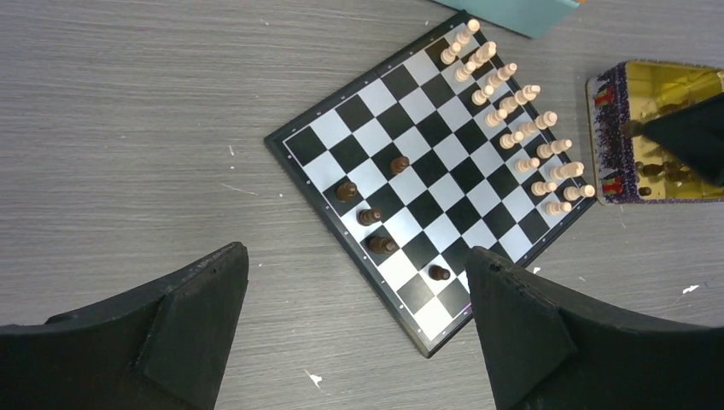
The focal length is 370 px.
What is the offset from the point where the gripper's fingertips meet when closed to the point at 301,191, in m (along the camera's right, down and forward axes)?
(-0.058, -0.033, 0.221)

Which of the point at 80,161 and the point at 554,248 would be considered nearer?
the point at 80,161

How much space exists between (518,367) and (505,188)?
0.35 metres

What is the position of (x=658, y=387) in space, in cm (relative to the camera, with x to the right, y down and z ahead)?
(4.6, 2.8, 5.6)

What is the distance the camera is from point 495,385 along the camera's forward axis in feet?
0.38

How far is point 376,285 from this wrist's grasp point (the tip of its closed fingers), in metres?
0.23

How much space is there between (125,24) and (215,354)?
0.39 meters

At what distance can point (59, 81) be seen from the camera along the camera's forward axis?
0.34 meters

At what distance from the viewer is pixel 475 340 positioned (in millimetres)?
410

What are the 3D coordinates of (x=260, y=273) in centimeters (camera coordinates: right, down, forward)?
(-10.0, 6.6, 36.7)

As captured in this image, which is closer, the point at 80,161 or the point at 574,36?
the point at 80,161

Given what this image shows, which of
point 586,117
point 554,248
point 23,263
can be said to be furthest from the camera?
point 586,117

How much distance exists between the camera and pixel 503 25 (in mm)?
448

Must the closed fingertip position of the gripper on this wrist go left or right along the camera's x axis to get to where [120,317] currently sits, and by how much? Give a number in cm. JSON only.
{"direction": "left", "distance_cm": 4.6}

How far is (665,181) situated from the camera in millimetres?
482

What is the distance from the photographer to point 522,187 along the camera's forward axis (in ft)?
1.39

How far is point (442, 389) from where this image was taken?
0.40 m

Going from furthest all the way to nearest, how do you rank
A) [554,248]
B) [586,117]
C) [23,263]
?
[586,117] → [554,248] → [23,263]

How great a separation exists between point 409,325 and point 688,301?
394 millimetres

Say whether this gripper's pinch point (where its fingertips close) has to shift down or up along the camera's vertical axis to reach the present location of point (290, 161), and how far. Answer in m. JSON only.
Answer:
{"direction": "up", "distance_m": 0.063}

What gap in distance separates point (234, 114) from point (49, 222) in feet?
0.63

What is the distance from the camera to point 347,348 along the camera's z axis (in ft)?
1.24

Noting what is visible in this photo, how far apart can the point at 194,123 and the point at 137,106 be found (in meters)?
0.05

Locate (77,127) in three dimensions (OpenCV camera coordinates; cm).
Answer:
(-26.8, -7.5, 34.4)

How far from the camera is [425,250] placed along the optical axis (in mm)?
389

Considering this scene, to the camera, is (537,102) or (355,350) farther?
(537,102)

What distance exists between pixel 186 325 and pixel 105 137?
33.5 centimetres
